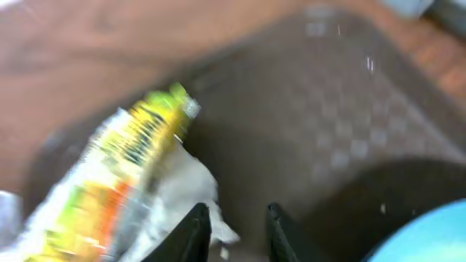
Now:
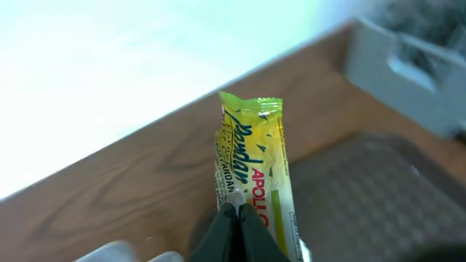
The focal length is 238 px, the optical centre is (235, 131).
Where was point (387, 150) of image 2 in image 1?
[339, 34]
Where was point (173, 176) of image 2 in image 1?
[23, 78]
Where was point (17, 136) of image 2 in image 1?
out of view
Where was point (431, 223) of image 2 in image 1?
[381, 129]
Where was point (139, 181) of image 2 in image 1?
out of view
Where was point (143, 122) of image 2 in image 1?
out of view
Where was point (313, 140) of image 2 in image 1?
[238, 22]
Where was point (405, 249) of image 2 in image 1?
[341, 166]
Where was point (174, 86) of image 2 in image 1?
out of view
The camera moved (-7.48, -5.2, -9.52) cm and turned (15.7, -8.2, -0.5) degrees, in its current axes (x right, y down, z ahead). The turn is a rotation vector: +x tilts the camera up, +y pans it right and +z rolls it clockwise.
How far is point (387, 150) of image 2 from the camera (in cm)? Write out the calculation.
Match in image 1: (339, 34)
Lens distortion: small
Without the rotation = (339, 34) rotated by (-15.7, 8.2, 0.5) degrees = (374, 101)
Parallax in y = 101 - 150 = -49 px
Pixels from centre = 101 - 131 = -30 px
Depth = (focal length * move down - pixels from centre * move ahead) / parallax = (238 * (-5.2) - (-30) * (-9.52)) / (-49) = (-1237.6 - 285.6) / (-49) = -1523.2 / (-49) = 31.1 cm
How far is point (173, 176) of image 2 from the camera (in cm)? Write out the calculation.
Match in image 1: (23, 78)
Lens distortion: small
Without the rotation = (23, 78) rotated by (-15.7, 8.2, 0.5) degrees = (81, 145)
Parallax in x = 81 - 173 = -92 px
Pixels from centre = 81 - 235 = -154 px
Depth = (focal length * move right - pixels from centre * move ahead) / parallax = (238 * (-7.48) - (-154) * (-9.52)) / (-92) = (-1780.24 - 1466.08) / (-92) = -3246.32 / (-92) = 35.3 cm
